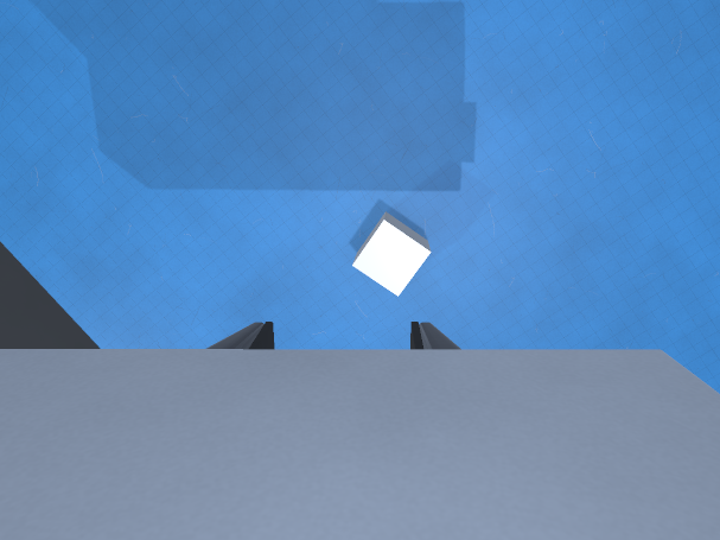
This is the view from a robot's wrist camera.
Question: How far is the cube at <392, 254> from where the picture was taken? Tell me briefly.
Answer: Seen from the camera, the cube at <392, 254> lies at a depth of 25.8 cm.

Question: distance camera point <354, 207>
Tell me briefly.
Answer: Point <354, 207> lies at roughly 28.4 cm from the camera.

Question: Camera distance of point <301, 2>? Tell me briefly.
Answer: In camera coordinates, point <301, 2> has a depth of 25.8 cm.

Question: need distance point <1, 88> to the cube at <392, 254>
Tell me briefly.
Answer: Point <1, 88> and the cube at <392, 254> are 23.8 cm apart.

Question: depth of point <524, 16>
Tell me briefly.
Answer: Seen from the camera, point <524, 16> lies at a depth of 25.1 cm.

